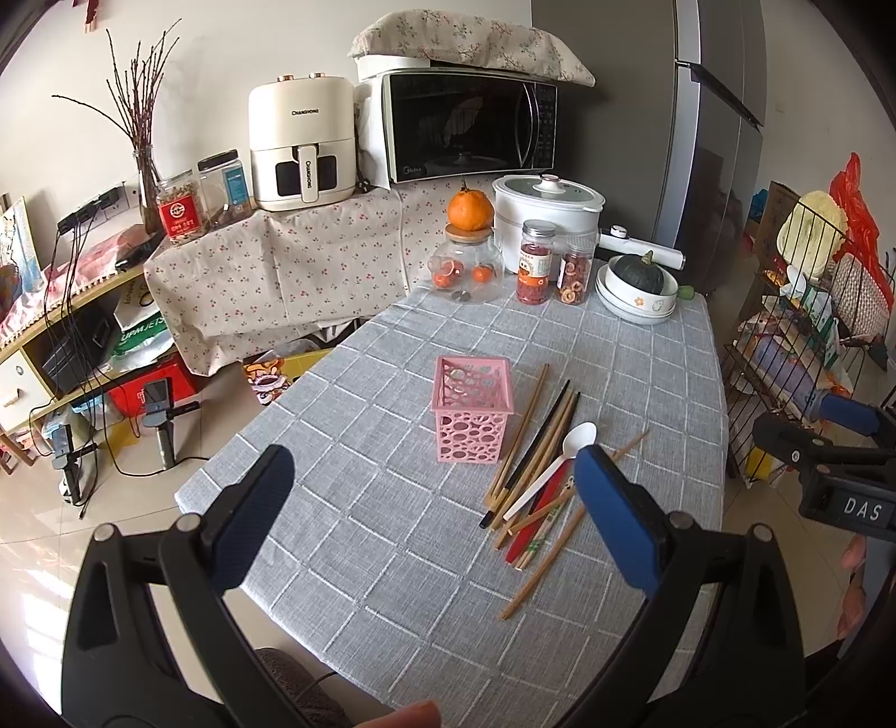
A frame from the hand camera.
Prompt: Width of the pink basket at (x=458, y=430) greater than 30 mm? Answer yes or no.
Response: yes

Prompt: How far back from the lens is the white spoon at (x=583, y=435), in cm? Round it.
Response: Looks like 38 cm.

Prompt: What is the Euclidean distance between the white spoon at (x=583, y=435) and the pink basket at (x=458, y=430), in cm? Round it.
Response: 16 cm or so.

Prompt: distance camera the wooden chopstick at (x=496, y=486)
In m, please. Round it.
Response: 0.35 m or so.

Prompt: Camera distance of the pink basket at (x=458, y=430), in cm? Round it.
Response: About 33 cm.

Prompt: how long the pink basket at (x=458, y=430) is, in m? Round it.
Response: That's around 0.12 m.

